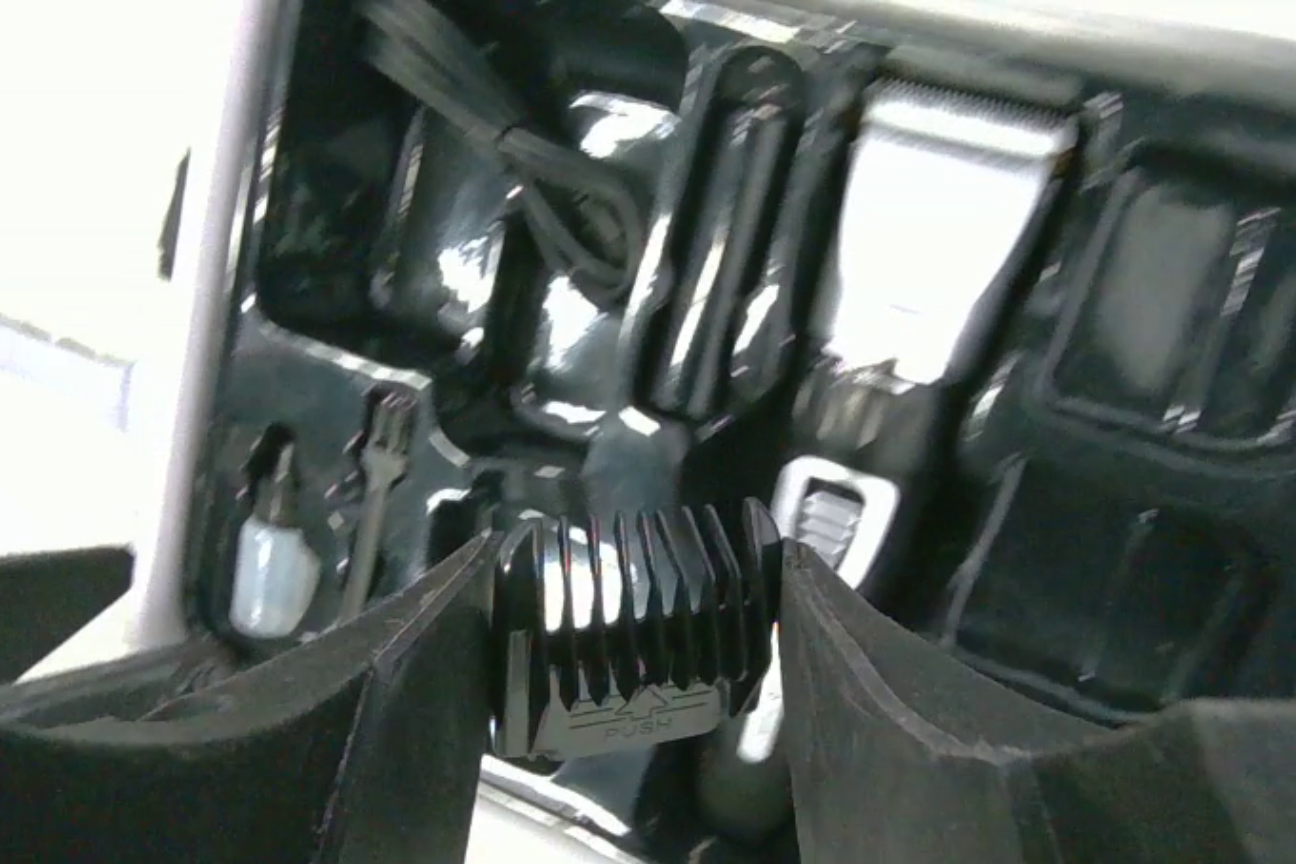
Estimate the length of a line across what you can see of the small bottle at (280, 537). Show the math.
Real span ≈ 5.5 cm
Endpoints: (269, 637), (291, 443)
Apparent span = √((291 - 269)² + (637 - 443)²) = 195 px
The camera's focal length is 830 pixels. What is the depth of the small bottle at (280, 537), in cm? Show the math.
Distance from the camera = focal length · real span / apparent span = 830 · 5.5 / 195 = 23.4 cm
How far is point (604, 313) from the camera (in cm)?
21.4
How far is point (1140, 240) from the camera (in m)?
0.157
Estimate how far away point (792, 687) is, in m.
0.081
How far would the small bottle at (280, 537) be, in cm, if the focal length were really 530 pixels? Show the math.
Distance from the camera = focal length · real span / apparent span = 530 · 5.5 / 195 = 14.9 cm
